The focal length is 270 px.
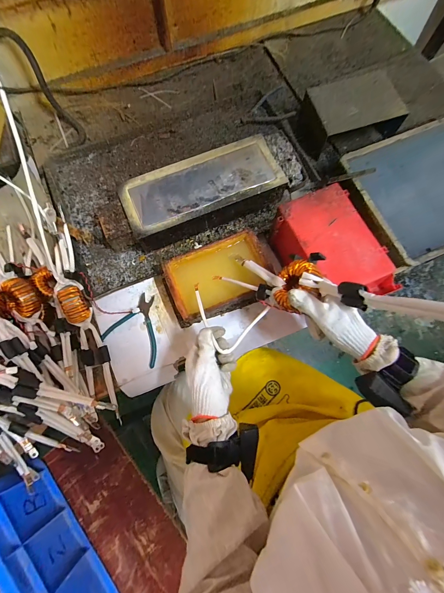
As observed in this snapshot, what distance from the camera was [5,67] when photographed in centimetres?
66.2

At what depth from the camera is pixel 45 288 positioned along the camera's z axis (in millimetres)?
552

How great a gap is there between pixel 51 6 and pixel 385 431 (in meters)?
1.03

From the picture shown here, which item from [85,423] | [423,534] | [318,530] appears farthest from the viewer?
[85,423]

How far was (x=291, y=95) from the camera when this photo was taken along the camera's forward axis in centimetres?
76.9

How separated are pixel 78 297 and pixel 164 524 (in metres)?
0.52

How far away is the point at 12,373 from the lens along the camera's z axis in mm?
422

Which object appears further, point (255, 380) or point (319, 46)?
point (319, 46)

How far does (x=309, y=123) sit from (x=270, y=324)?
1.767 feet

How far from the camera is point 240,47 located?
2.651 ft

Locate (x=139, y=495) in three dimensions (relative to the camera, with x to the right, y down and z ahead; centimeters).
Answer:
(-18.4, 44.4, 59.2)

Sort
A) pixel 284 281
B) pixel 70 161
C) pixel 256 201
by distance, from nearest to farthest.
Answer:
pixel 284 281 < pixel 256 201 < pixel 70 161

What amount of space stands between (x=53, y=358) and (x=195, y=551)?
0.40m

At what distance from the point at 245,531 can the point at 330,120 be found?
31.75 inches

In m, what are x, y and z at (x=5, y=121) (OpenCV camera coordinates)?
(-0.515, -0.418, 0.633)

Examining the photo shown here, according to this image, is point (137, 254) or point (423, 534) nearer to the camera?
point (423, 534)

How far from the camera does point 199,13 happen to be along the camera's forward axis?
72.4 cm

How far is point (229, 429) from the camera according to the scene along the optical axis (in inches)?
15.25

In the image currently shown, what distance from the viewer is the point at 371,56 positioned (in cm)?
82.4

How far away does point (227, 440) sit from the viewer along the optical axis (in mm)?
377

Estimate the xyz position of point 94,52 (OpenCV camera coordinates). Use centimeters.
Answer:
(-34.2, -65.4, 71.4)

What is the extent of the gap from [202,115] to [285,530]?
85.3 centimetres

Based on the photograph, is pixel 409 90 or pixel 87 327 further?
pixel 409 90
